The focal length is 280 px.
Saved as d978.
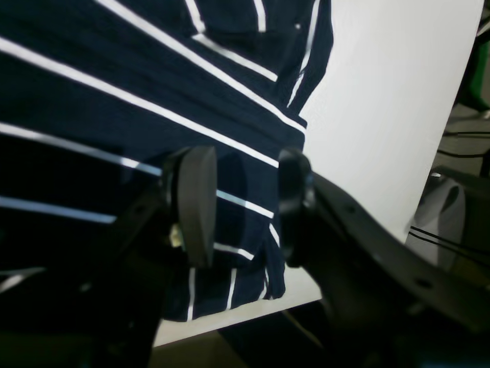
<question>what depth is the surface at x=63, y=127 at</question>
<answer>around 130 mm</answer>
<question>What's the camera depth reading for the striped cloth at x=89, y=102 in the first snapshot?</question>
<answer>around 132 mm</answer>
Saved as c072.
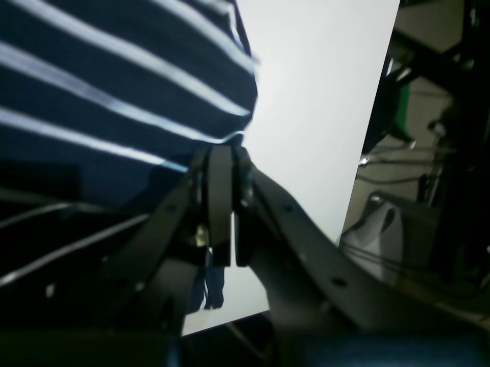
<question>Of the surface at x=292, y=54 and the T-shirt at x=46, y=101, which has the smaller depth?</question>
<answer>the T-shirt at x=46, y=101</answer>
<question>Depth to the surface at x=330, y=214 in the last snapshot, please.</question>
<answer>around 343 mm</answer>
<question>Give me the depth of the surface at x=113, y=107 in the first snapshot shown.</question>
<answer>around 137 mm</answer>
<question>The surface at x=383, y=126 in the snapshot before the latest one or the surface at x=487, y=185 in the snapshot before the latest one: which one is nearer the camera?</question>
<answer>the surface at x=383, y=126 in the snapshot before the latest one</answer>
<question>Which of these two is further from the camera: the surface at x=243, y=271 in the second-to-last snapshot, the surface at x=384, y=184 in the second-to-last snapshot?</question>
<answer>the surface at x=384, y=184 in the second-to-last snapshot</answer>
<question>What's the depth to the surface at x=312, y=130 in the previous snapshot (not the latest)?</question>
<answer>around 205 mm</answer>
